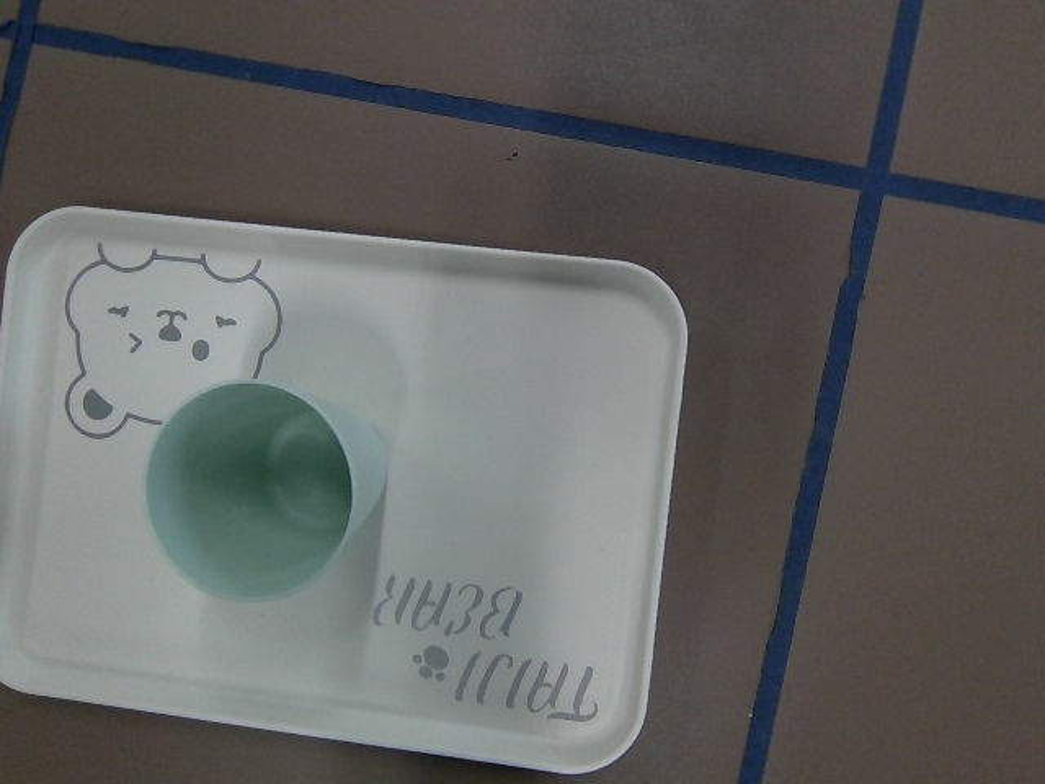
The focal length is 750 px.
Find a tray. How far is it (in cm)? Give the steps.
Position in the image: (541, 441)
Edge pixels: (302, 733), (353, 236)
Size in pixels = √((353 − 302)² + (733 − 236)²) = 500 px
True size ≈ 22.2 cm
Depth = focal length × true size ÷ size in pixels = 750 × 22.2 ÷ 500 = 33.3 cm
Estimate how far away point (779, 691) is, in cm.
32.9
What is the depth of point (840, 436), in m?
0.329
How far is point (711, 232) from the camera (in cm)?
33.4
